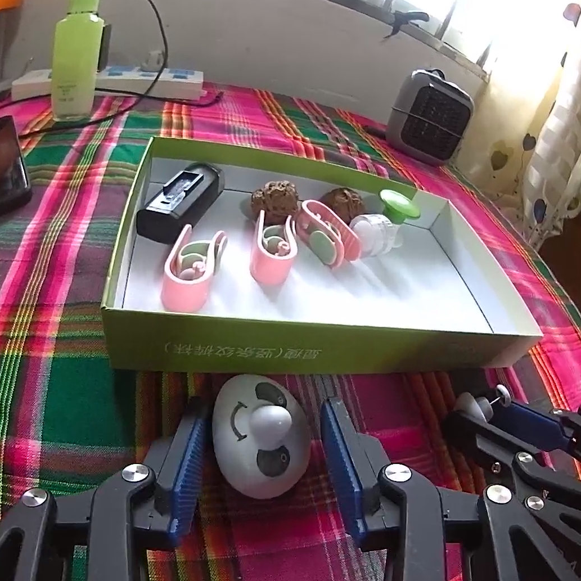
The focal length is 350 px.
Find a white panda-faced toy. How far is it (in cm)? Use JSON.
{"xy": [260, 427], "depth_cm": 10.4}
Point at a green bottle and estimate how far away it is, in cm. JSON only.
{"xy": [66, 85], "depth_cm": 23.1}
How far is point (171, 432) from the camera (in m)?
0.120
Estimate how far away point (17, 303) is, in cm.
13.2
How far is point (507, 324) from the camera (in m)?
0.198
